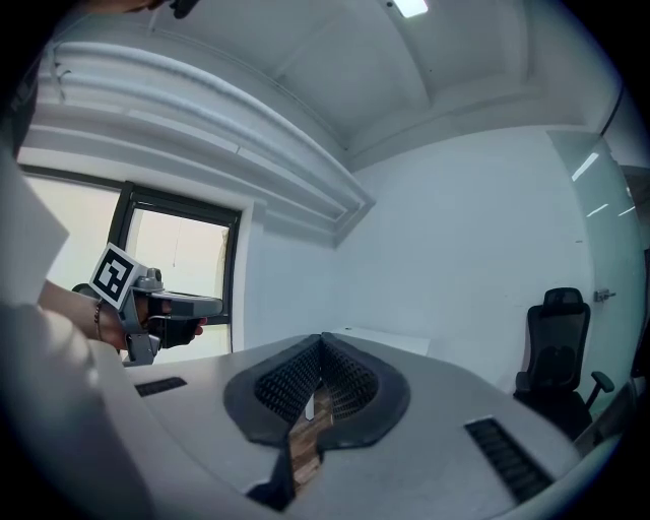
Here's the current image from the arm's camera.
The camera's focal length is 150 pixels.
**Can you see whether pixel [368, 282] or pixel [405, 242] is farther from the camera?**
pixel [368, 282]

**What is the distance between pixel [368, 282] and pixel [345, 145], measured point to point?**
195 centimeters

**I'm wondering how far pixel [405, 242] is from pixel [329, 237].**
80 centimeters

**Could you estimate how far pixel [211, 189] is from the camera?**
83 centimeters

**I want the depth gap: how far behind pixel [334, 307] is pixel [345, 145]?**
30 centimeters

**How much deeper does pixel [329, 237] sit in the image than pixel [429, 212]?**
58 centimeters

